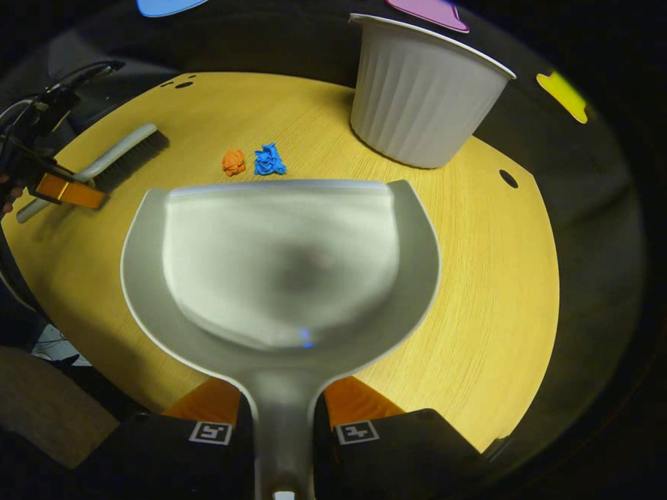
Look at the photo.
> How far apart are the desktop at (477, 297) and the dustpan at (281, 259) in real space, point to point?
Approx. 246 mm
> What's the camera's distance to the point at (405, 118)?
Approx. 267 mm
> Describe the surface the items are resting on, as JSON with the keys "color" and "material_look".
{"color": "yellowish tan", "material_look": "wood grain"}
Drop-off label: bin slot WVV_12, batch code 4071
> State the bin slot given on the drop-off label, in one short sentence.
The bin slot is WVV_12.
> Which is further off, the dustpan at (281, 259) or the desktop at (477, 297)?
The desktop
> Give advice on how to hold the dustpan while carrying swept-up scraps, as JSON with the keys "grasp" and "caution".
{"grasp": "grip it firmly by the handle", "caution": "keep the open front edge tilted up so nothing slides out"}
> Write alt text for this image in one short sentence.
A gripper holds a pale dustpan over a wooden table with two crumpled scraps, a brush and a ribbed bin.
